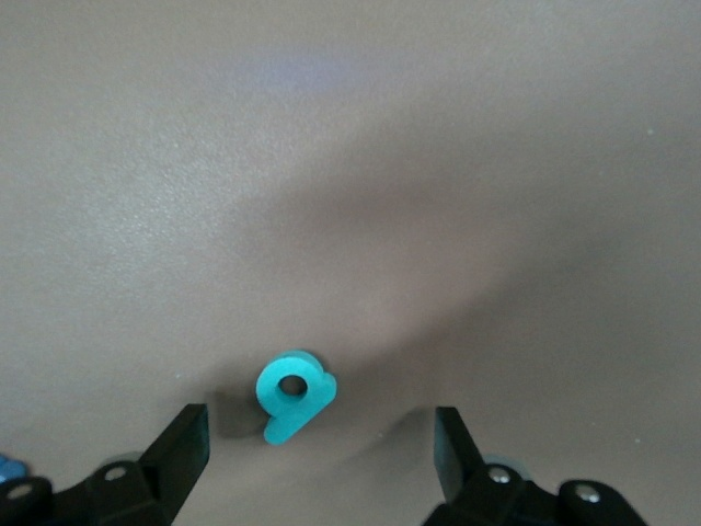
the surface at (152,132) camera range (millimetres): 141
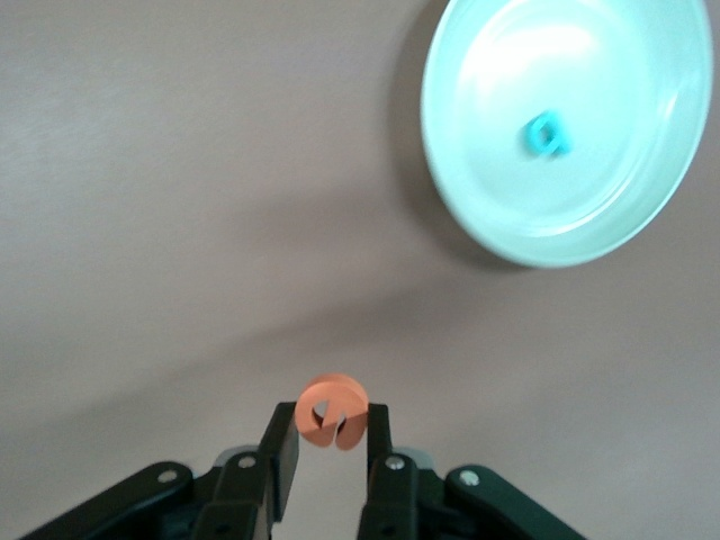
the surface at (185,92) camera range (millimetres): 232
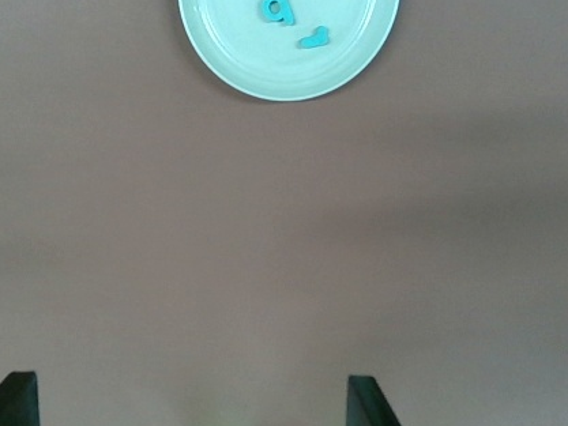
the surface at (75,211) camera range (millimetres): 553
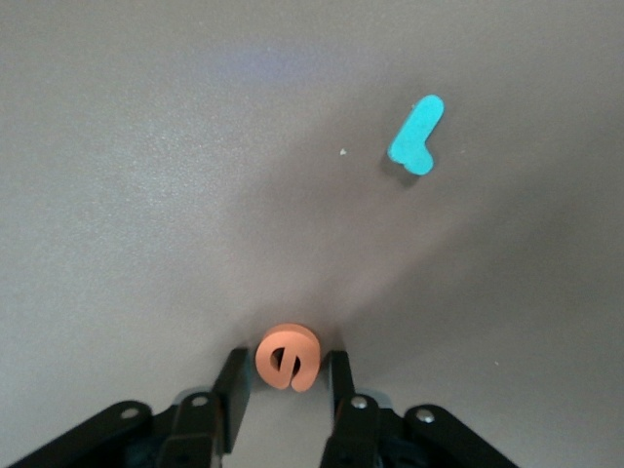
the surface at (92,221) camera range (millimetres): 148
